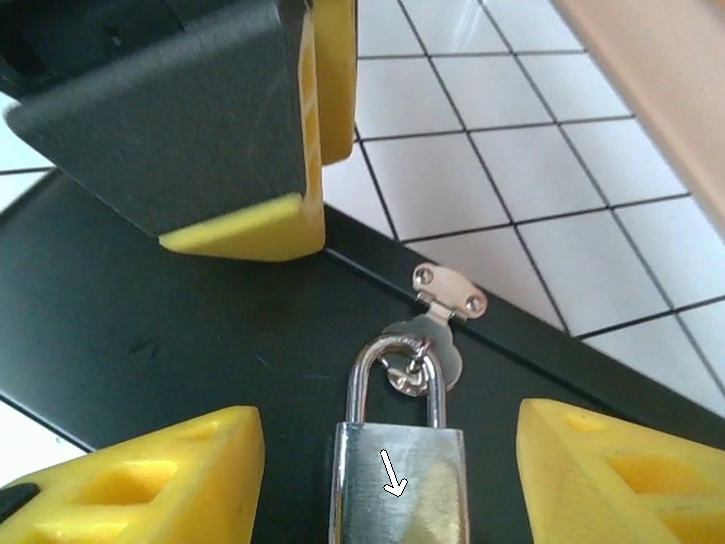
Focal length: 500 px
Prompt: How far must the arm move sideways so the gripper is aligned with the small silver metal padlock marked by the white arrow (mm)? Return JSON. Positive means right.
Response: {"right_mm": 2}

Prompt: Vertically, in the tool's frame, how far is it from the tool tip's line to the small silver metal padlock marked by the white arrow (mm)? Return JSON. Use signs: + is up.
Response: {"up_mm": -18}

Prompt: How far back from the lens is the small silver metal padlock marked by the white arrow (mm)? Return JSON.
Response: {"result_mm": 101}

